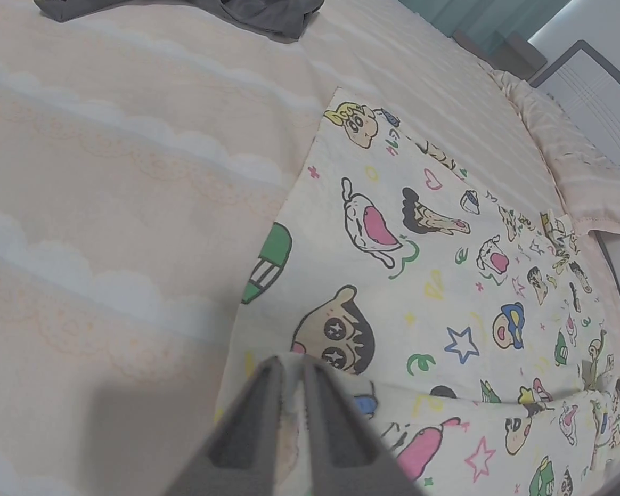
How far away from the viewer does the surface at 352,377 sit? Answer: 4.4 inches
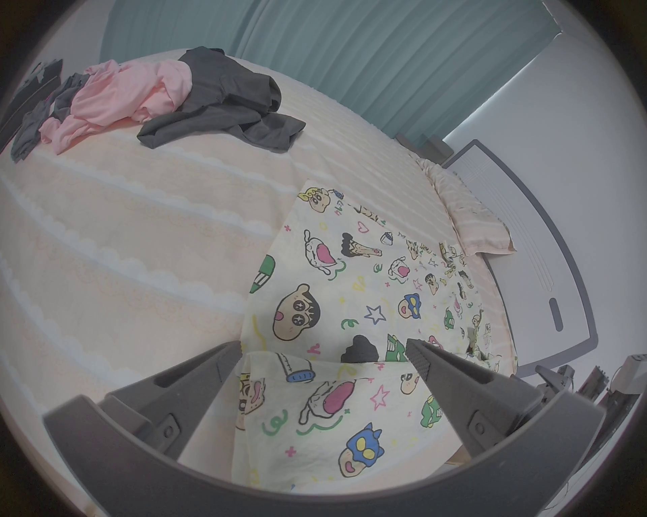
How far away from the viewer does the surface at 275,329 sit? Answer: 5.0 inches
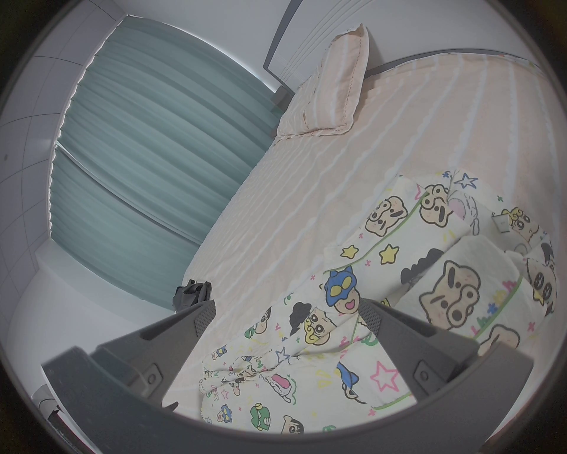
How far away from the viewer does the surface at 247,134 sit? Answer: 50.8 inches
